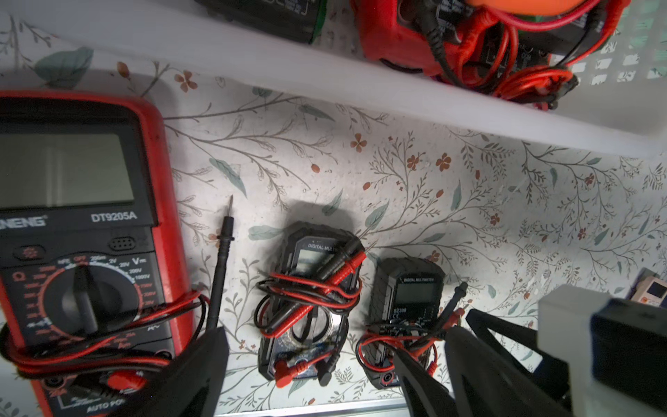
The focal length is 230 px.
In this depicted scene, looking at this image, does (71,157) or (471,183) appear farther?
(471,183)

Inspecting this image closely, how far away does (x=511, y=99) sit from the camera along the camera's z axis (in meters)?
0.14

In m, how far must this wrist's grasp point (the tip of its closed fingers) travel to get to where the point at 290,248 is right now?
0.09

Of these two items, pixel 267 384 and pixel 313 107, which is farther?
pixel 267 384

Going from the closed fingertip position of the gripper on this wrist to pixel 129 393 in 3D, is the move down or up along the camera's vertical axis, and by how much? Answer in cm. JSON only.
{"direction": "down", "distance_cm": 5.9}

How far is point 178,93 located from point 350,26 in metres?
0.13

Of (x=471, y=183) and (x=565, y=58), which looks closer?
(x=565, y=58)

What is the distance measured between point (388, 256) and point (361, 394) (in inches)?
6.46

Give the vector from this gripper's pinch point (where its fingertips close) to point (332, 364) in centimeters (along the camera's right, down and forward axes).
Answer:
(0.0, 6.4, 8.7)

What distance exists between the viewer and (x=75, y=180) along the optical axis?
0.390 ft

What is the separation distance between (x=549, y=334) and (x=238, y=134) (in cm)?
22.2

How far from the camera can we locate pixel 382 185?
0.21 m

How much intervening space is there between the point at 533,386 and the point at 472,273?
0.807 feet

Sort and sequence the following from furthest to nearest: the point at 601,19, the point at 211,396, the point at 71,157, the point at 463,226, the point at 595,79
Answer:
the point at 463,226 → the point at 595,79 → the point at 601,19 → the point at 71,157 → the point at 211,396

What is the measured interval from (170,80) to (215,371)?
15.7cm

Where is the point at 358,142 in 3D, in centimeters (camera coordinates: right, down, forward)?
(2.2, -5.1, 19.6)

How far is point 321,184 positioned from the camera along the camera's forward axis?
0.20 m

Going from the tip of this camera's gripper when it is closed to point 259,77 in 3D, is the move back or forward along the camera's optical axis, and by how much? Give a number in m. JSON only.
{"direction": "back", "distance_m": 0.024}

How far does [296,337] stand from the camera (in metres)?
0.18

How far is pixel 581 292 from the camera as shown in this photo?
13.2 centimetres

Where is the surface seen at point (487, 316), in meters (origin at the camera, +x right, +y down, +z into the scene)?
(0.151, 0.099, 0.227)

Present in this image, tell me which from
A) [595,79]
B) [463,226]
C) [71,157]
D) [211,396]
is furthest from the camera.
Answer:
[463,226]

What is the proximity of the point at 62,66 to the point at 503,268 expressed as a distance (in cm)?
42.9

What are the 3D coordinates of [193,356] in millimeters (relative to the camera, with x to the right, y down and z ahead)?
(-47, 47, 80)

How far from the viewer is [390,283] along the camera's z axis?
211 mm

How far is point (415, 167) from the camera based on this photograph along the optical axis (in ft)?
0.72

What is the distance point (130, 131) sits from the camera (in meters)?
0.12
